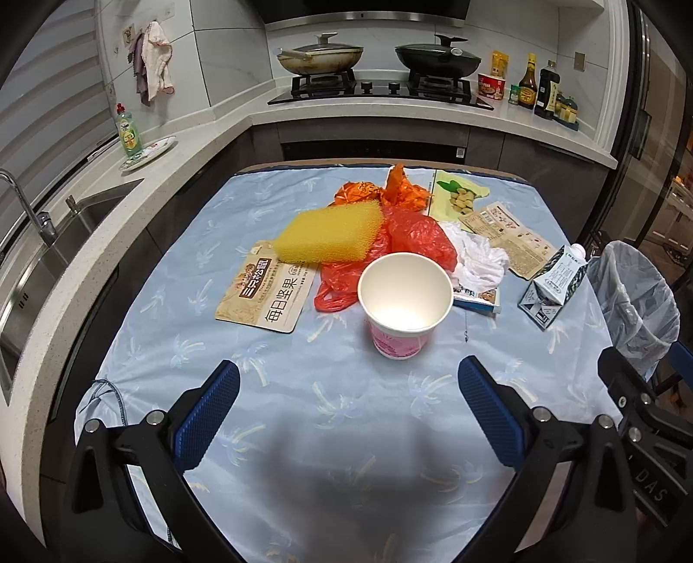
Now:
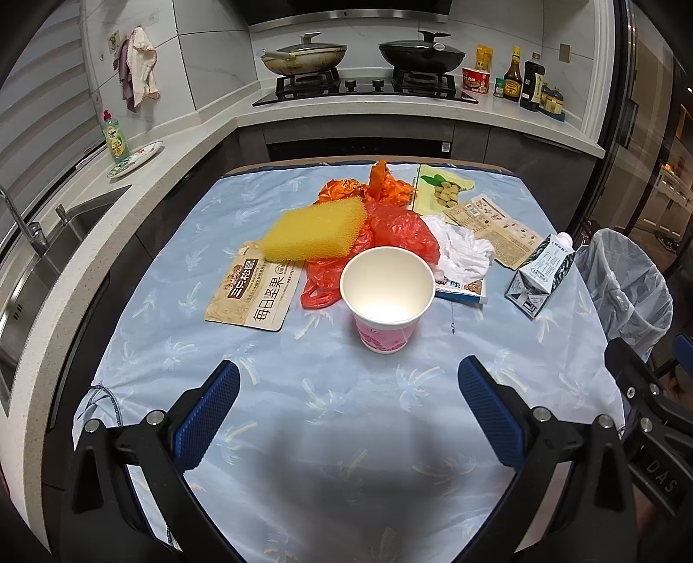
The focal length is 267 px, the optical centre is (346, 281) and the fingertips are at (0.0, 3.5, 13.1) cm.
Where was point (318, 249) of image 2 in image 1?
[334, 252]
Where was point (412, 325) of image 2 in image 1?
[428, 333]
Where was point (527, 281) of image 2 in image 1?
[541, 292]
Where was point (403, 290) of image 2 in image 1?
[420, 298]
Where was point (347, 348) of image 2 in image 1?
[359, 353]
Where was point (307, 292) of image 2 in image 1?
[321, 295]
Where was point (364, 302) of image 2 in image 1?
[381, 308]
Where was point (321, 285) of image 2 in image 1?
[335, 288]
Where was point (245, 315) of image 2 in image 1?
[257, 315]
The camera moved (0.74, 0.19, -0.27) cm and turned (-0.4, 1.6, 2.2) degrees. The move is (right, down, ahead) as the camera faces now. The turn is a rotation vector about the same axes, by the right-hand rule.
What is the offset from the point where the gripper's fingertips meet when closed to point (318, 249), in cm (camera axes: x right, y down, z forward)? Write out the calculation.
Same point in image 1: (334, 252)
Lens distortion: small
With the camera's turn undone = (334, 252) rotated by (0.4, -1.6, -2.2) degrees = (325, 251)
Disparity in x = 325 - 318 = 7 px, too small to triangulate
Depth ~ 28.3 cm
Right of the camera = (x - centre x) * depth / focal length = (318 - 346) * 28.3 / 267 = -3.0 cm
Down from the camera = (y - centre y) * depth / focal length = (249 - 281) * 28.3 / 267 = -3.4 cm
Offset = (right, down, depth) - fingertips = (-3.0, -3.4, 28.3) - (0.0, 3.5, 13.1) = (-3.0, -6.9, 15.2) cm
Is that point where the fingertips would close? no
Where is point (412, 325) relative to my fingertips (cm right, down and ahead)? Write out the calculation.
Same point in image 1: (428, 333)
Lens distortion: too large to triangulate
Depth ~ 19.0 cm
Right of the camera = (x - centre x) * depth / focal length = (412 - 346) * 19.0 / 267 = 4.7 cm
Down from the camera = (y - centre y) * depth / focal length = (325 - 281) * 19.0 / 267 = 3.1 cm
Offset = (right, down, depth) - fingertips = (4.7, 3.1, 19.0) - (0.0, 3.5, 13.1) = (4.7, -0.4, 5.9) cm
Is that point where the fingertips would close? no
